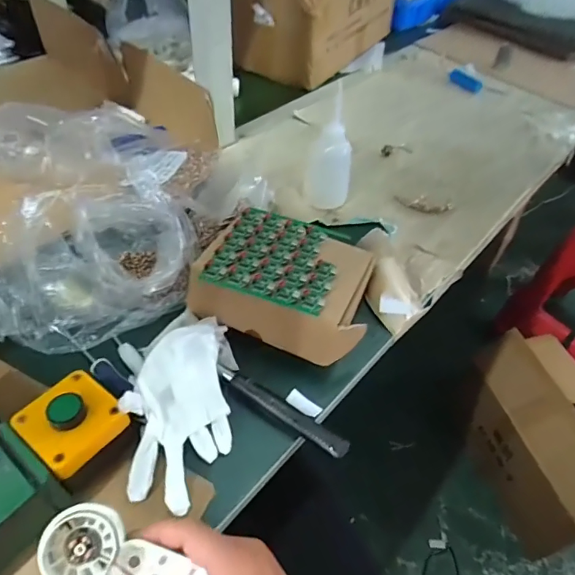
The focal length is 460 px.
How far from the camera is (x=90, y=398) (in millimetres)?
391

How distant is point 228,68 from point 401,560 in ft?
3.369

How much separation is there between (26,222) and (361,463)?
948mm

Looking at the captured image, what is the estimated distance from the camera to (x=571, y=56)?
1.103 metres

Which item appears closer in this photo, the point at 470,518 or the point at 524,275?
the point at 470,518

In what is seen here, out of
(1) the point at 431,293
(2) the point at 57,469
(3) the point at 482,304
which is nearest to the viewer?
(2) the point at 57,469

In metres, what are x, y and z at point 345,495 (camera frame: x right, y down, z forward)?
(0.135, 0.485, 1.081)

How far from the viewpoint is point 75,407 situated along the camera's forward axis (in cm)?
37.6

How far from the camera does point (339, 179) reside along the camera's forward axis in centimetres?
63.8

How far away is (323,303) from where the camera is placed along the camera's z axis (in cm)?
44.3

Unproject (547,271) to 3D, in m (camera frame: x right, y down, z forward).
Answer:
(0.670, -0.042, 1.192)

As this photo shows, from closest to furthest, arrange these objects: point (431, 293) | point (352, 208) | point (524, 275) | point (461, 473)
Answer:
1. point (431, 293)
2. point (352, 208)
3. point (461, 473)
4. point (524, 275)

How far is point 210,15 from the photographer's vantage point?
1.977 feet

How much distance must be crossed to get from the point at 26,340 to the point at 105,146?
26.2cm

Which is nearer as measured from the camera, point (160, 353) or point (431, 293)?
point (160, 353)

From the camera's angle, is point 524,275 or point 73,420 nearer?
point 73,420

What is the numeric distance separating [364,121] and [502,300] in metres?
0.893

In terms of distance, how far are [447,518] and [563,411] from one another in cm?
37.3

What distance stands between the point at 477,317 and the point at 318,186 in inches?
39.31

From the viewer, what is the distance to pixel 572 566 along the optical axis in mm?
1007

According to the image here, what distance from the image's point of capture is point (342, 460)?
1.122 metres

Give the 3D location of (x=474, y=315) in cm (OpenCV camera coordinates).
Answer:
(58.4, 8.7, 144.5)

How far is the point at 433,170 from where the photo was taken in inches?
27.70
